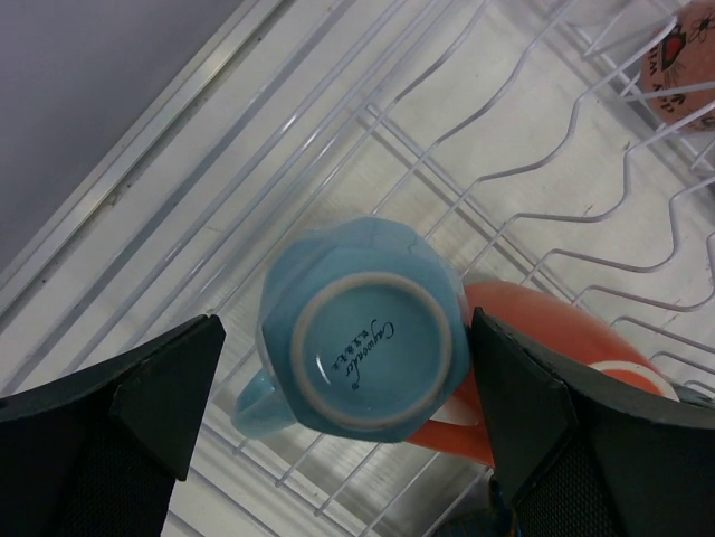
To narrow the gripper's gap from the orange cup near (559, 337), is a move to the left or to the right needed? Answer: right
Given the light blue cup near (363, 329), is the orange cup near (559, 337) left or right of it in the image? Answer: right
